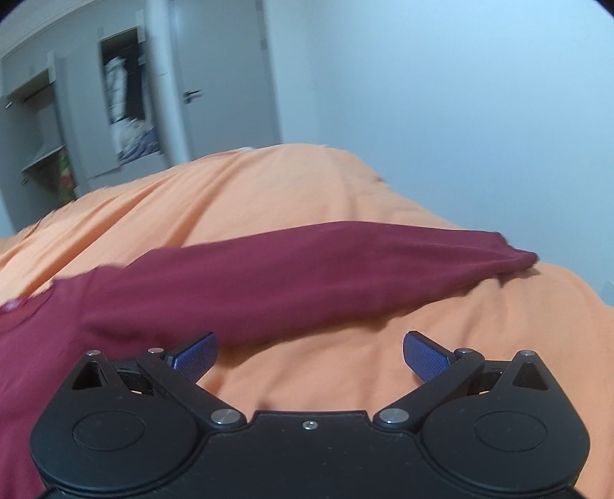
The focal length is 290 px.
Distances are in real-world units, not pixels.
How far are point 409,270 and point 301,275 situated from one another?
0.092 metres

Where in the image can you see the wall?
[594,281]

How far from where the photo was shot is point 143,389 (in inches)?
3.12

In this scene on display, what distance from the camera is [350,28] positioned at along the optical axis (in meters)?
1.431

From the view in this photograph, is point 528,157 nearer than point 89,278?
No

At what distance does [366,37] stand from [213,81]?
1424 mm

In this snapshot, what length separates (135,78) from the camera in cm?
184.1

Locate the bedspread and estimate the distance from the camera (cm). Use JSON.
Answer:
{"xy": [345, 368], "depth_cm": 18.6}

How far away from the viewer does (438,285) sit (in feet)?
0.686

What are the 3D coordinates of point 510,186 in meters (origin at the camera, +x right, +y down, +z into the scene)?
(0.787, -0.311, 0.907)

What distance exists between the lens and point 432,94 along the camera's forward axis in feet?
3.637

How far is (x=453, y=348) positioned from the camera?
0.165 meters

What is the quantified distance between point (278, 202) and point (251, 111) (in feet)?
7.950

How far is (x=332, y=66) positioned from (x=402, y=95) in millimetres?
885

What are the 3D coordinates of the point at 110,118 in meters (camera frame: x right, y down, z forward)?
(-1.790, -1.312, 1.859)

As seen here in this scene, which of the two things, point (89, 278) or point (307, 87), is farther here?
point (307, 87)

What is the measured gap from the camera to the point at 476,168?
41.10 inches

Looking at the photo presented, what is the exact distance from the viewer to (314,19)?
1.776 metres

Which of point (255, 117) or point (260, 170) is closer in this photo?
point (260, 170)
